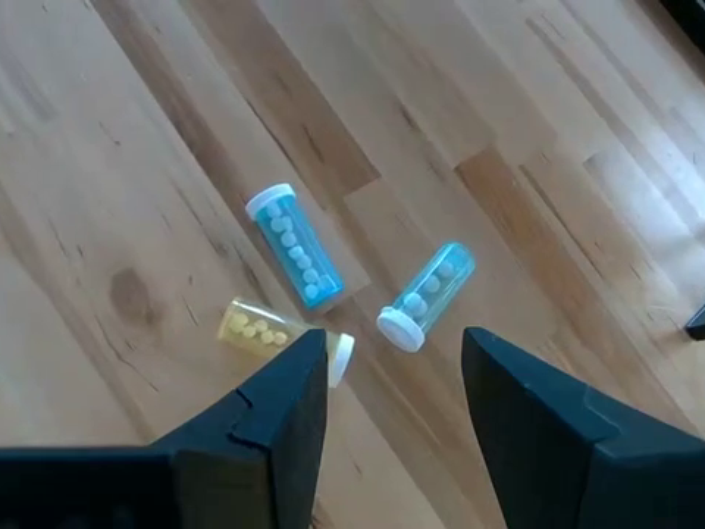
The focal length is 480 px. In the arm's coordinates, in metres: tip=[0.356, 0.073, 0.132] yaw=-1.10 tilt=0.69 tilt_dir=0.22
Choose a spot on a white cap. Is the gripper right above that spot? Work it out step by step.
White cap: at (401, 331)
Where the gripper would land: (323, 383)
Error right in the image ≈ 0.036 m
Error up in the image ≈ 0.025 m
Image right, in the arm's axes = (cos(yaw), sin(yaw)) = (cos(-1.10), sin(-1.10)) = (0.454, -0.891)
Image up, in the arm's axes = (-sin(yaw), cos(yaw)) = (0.891, 0.454)
Move = error right × image right + error up × image up = 0.036 × (0.454, -0.891) + 0.025 × (0.891, 0.454) = (0.039, -0.021) m
Goal = tip + move = (0.356, 0.073) + (0.039, -0.021) = (0.395, 0.052) m
Length of the move = √(0.039² + (-0.021)²) = 0.044 m
Lined up (within 0.02 m)? 0.044 ≥ 0.02, so no
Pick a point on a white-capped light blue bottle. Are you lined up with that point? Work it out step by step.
White-capped light blue bottle: at (275, 210)
Where the gripper would land: (323, 383)
Error right in the image ≈ -0.029 m
Error up in the image ≈ 0.084 m
Image right, in the arm's axes = (cos(yaw), sin(yaw)) = (cos(-1.10), sin(-1.10)) = (0.454, -0.891)
Image up, in the arm's axes = (-sin(yaw), cos(yaw)) = (0.891, 0.454)
Move = error right × image right + error up × image up = -0.029 × (0.454, -0.891) + 0.084 × (0.891, 0.454) = (0.062, 0.064) m
Goal = tip + move = (0.356, 0.073) + (0.062, 0.064) = (0.418, 0.137) m
Length of the move = √(0.062² + 0.064²) = 0.089 m
Lined up (within 0.02 m)? 0.089 ≥ 0.02, so no
